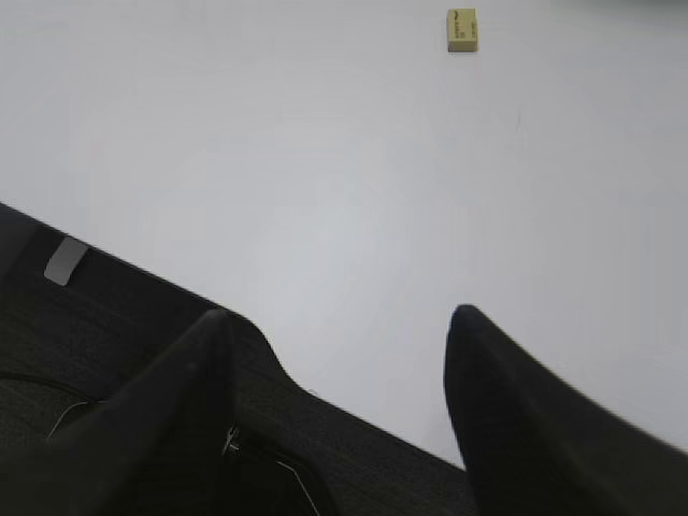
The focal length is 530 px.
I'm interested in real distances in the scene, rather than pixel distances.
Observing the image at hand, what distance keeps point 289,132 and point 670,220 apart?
0.26 meters

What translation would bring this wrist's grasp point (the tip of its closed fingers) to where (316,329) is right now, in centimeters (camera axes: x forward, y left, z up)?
(21.1, 1.8, -3.2)

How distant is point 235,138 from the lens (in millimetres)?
390

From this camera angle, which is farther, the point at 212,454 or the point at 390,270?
the point at 390,270

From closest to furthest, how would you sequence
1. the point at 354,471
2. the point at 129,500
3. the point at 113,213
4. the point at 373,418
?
the point at 129,500 → the point at 373,418 → the point at 113,213 → the point at 354,471

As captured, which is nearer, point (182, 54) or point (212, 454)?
point (212, 454)

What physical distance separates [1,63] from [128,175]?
16.5 centimetres

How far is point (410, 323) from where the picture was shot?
0.33m

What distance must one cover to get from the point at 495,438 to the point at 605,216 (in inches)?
11.72

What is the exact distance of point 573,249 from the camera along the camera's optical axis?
339 mm

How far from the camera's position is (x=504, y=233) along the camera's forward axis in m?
0.35

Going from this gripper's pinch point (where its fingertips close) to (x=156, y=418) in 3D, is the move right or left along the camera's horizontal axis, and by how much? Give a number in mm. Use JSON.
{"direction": "left", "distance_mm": 26}

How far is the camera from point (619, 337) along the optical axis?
0.32 m

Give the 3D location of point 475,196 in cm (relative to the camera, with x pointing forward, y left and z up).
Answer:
(35.8, -8.8, 2.8)

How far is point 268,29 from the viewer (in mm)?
427

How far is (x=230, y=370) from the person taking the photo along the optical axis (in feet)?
0.38

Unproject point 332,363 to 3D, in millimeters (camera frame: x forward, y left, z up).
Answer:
(323, 8, -77)

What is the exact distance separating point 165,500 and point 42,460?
19 mm

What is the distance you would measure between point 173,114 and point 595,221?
0.31 meters

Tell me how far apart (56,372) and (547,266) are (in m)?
0.98

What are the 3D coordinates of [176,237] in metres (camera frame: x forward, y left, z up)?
(0.363, 0.116, 0.001)

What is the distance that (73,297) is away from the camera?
41.76 inches

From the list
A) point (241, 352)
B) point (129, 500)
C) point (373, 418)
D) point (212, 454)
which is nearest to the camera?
point (129, 500)

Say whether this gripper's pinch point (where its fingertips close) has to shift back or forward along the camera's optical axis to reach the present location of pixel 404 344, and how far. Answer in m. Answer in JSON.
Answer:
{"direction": "forward", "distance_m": 0.203}

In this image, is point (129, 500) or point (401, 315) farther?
point (401, 315)

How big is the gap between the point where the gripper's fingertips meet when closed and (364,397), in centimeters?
20.6

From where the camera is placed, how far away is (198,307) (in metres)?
1.03
